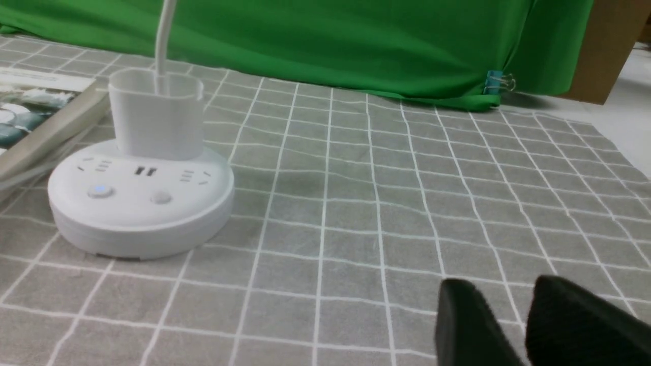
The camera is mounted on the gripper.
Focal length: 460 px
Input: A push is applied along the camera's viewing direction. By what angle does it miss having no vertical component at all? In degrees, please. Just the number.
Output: 33
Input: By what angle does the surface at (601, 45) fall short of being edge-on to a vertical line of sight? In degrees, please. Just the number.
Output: 2
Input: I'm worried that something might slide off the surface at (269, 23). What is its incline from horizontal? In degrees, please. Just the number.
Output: 90
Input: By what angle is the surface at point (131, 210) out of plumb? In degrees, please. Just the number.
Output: 86
